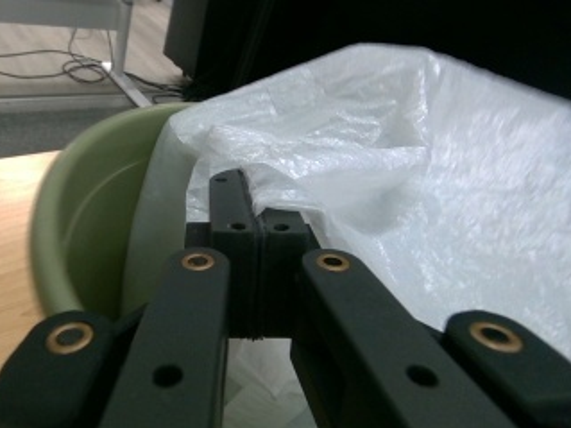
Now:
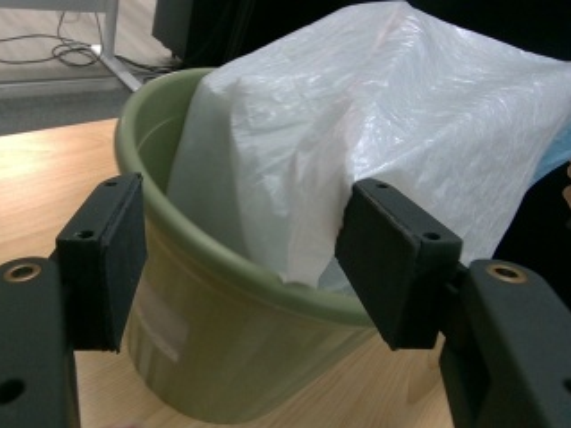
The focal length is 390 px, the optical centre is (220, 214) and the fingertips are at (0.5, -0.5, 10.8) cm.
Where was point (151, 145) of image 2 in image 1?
[114, 192]
